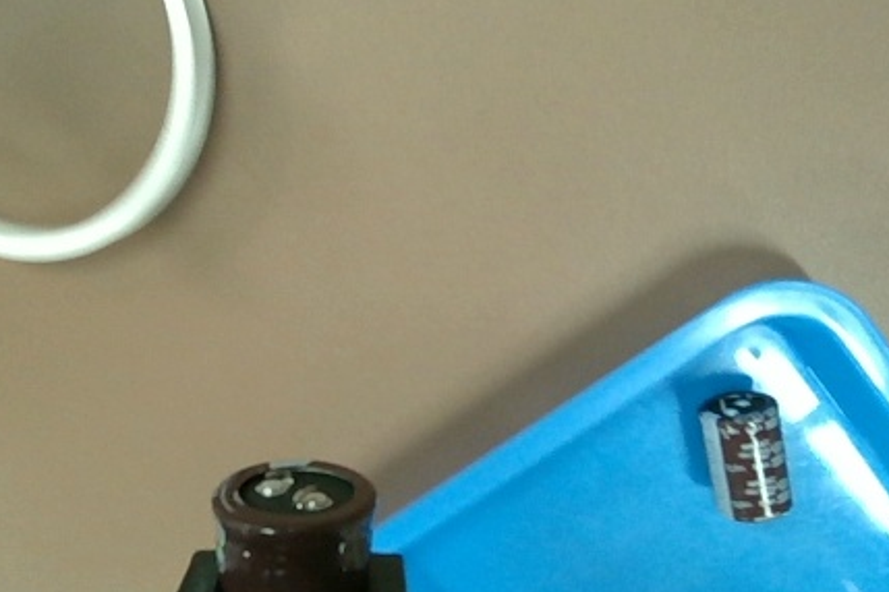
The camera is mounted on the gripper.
Relative to the electrolytic capacitor @ <742, 423>, the brown capacitor @ <295, 520> in camera depth is closer.
compared to the brown capacitor @ <295, 520>, the electrolytic capacitor @ <742, 423> is more to the right in this shot.
